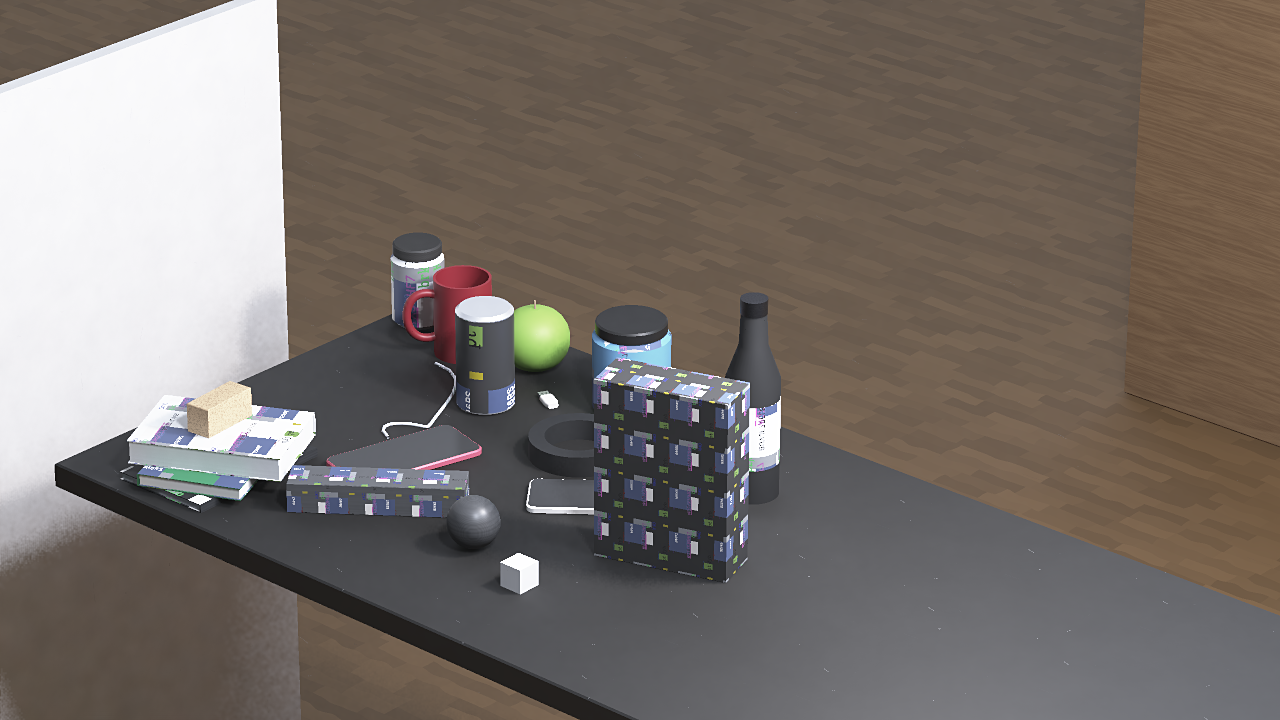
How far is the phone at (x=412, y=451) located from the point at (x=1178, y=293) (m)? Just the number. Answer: 2.03
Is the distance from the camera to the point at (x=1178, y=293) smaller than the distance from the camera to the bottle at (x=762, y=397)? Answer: nope
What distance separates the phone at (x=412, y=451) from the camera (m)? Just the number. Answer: 4.89
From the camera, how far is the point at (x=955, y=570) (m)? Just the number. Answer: 4.66
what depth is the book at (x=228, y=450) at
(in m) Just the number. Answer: 4.79
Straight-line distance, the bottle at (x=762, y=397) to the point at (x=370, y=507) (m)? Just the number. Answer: 0.44
